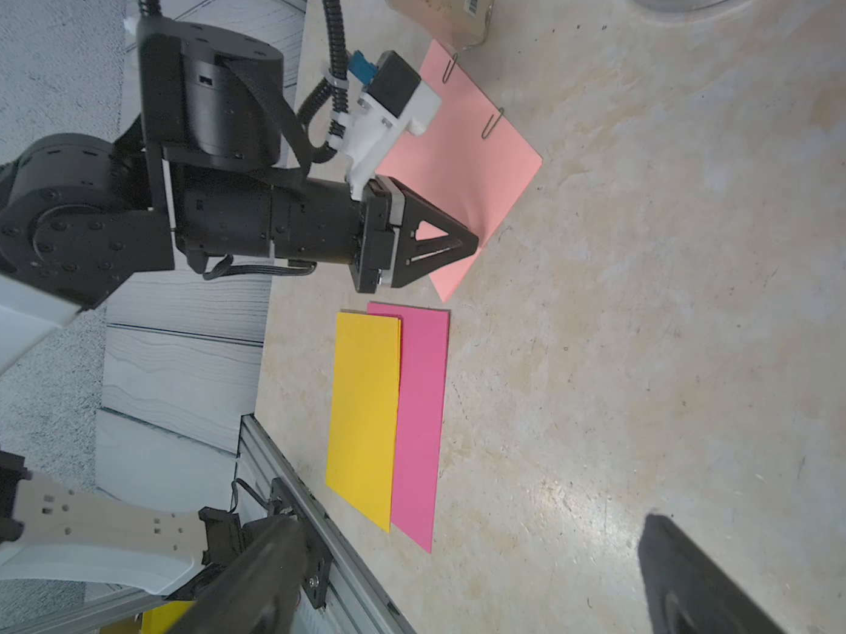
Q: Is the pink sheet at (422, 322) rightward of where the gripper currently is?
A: No
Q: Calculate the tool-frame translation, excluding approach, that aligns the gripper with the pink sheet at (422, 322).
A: 0.053 m to the left, 0.113 m down
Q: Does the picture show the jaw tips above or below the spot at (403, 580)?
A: Above
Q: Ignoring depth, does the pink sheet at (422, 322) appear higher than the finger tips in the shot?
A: Yes
